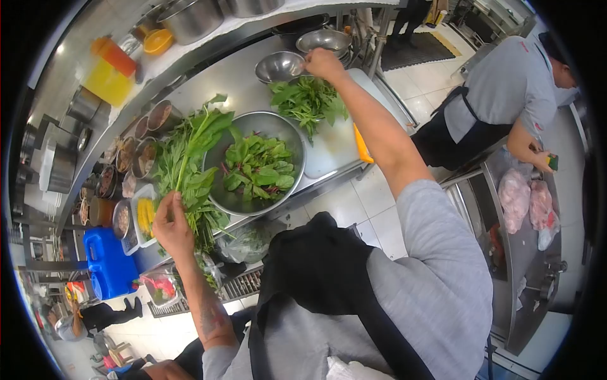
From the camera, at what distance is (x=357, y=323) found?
184 millimetres

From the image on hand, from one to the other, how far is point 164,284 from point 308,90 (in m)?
1.432

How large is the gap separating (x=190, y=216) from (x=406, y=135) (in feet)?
2.092

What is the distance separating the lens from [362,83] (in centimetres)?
66.4

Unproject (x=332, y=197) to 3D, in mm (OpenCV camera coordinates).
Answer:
(232, 1, 1503)

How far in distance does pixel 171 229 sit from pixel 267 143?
1.331 ft

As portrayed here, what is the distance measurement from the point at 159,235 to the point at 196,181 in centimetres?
13.0

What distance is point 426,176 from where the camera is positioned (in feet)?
0.909

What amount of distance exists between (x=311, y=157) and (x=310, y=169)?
41 mm

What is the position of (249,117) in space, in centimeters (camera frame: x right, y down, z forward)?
(-17.0, -25.6, 56.9)

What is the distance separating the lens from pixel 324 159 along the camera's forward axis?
589 millimetres

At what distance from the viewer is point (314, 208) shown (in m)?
1.499

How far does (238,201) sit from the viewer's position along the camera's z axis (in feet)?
2.065

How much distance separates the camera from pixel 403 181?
276 millimetres

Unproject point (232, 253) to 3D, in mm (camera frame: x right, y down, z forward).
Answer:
(-385, 313, 987)

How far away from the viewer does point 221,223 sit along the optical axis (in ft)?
1.985

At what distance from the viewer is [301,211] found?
4.840 feet
